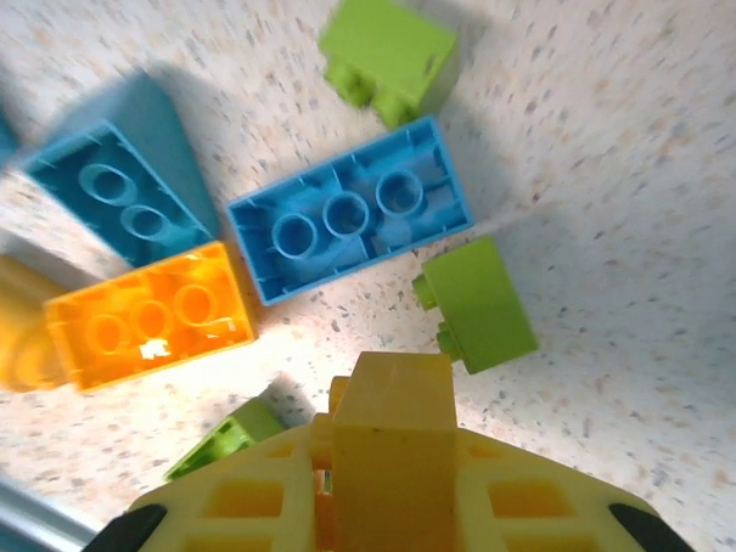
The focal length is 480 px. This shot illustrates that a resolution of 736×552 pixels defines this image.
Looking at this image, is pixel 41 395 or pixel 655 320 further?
pixel 41 395

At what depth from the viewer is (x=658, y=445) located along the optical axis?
0.470 ft

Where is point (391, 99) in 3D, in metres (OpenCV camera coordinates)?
(0.006, -0.046, 0.123)

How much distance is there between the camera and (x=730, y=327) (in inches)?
5.41

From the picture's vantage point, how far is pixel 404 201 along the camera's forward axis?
13.5 centimetres

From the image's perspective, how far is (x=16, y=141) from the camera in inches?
6.80

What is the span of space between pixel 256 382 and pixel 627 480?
0.124m

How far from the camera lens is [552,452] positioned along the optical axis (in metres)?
0.149

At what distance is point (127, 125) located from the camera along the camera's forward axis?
13.2 centimetres

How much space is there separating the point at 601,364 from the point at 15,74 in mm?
226

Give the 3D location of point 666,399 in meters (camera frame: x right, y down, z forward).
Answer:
(0.091, 0.038, 0.142)

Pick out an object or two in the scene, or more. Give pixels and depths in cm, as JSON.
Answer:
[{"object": "small green brick", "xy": [473, 303], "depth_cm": 12.0}]

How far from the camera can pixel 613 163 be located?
0.459 feet

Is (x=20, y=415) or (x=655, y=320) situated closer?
(x=655, y=320)

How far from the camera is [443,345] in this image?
125mm

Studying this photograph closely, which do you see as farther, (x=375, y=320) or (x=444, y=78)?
(x=375, y=320)

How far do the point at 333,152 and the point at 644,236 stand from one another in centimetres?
9.9

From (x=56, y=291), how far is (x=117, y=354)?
4.0 centimetres
